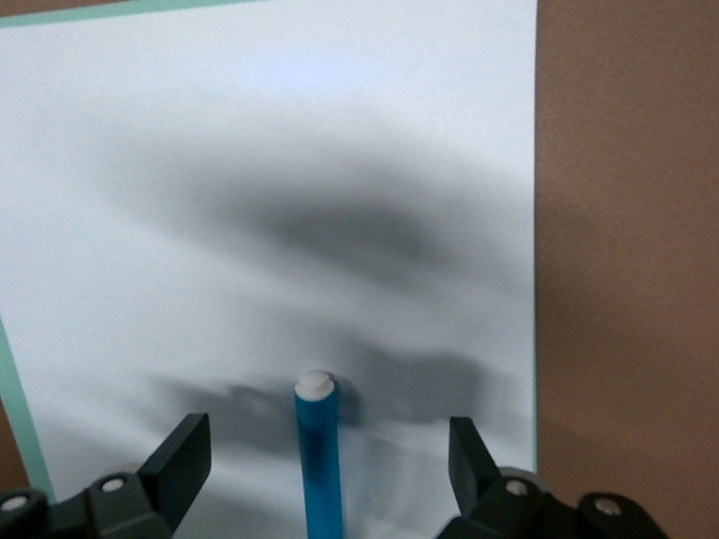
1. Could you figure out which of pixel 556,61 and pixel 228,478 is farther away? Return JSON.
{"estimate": "pixel 228,478"}
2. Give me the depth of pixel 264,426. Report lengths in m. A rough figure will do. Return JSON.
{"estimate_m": 0.18}
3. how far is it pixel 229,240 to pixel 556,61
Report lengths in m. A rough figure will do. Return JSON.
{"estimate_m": 0.13}
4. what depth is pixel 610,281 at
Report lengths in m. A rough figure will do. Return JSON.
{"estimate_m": 0.16}
